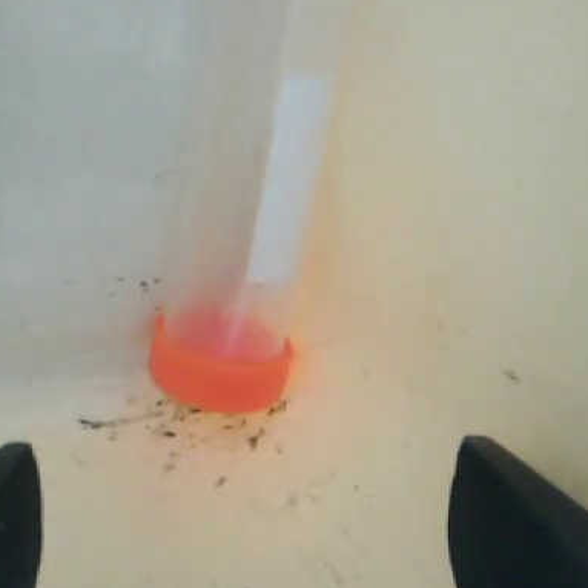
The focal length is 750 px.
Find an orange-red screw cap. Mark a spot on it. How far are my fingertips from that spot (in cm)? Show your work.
Where the fingertips would meet: pixel (247, 492), depth ≈ 12.0 cm
Orange-red screw cap: pixel (217, 364), depth ≈ 19.6 cm
Forward = object depth - fingertip depth = 19.6 - 12.0 = 7.6 cm
Right of the fingertips ≈ -0.8 cm
Down from the fingertips ≈ -1.3 cm
Total distance = √(forward² + right² + down²) = √(7.6² + (-0.8)² + (-1.3)²) = 7.8 cm
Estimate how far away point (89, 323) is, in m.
0.182
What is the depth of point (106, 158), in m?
0.167
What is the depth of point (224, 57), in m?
0.166
